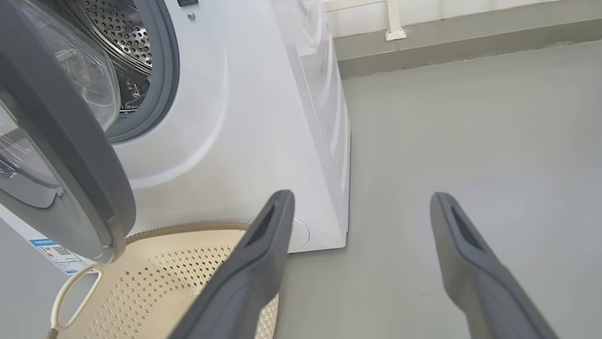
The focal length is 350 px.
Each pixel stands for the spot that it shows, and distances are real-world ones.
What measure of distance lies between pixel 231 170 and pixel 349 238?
253 millimetres

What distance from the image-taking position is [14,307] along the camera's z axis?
75.0 cm

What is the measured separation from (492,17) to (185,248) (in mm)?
1202

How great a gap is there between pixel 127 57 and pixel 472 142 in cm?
76.9

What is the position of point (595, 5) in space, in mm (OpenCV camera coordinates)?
(998, -558, 973)

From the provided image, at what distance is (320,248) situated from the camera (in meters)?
0.60

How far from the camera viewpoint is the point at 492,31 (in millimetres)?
1030

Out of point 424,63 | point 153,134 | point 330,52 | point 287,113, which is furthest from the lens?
point 424,63

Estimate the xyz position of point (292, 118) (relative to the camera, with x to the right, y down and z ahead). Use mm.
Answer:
(-10, -65, 442)

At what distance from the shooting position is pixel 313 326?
1.707ft

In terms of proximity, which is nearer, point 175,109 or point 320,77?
point 175,109

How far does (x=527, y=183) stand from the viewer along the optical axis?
598 mm

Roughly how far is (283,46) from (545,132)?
0.65 m

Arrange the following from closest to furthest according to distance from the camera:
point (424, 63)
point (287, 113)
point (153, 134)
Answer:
point (287, 113) → point (153, 134) → point (424, 63)

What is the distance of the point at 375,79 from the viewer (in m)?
1.13

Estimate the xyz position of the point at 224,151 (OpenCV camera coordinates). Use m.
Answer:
(-0.103, -0.026, 0.491)

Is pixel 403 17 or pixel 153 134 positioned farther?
pixel 403 17

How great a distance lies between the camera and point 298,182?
1.660 feet

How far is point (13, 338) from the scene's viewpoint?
68.3 centimetres

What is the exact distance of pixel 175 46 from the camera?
424 mm

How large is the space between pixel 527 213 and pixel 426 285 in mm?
228

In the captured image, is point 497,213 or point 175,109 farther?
point 497,213

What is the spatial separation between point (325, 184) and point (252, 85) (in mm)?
177
